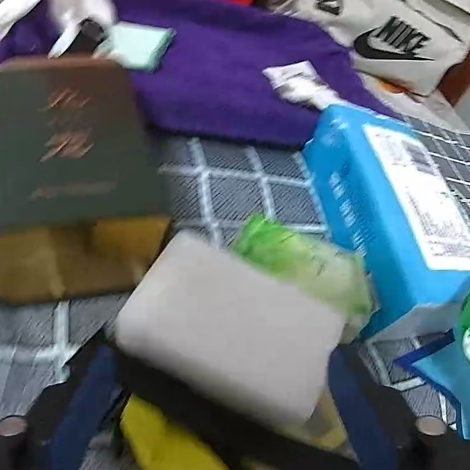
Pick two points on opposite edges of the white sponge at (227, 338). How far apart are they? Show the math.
Physical span ~ 5.1 cm
Edge pixels: (200, 391), (262, 273)
Span in pixels = sqrt((262 - 200)**2 + (391 - 273)**2) = 133 px
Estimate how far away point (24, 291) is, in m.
0.155
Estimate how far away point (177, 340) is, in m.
0.131
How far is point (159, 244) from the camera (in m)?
0.159
